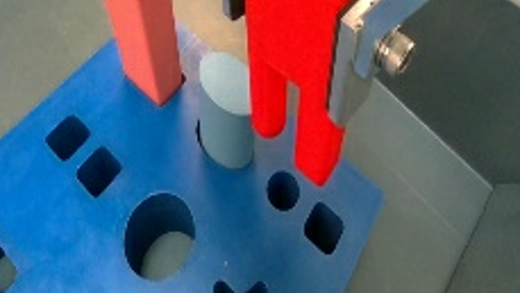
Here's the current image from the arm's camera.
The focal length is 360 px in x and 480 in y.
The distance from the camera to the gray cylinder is 0.218 m.
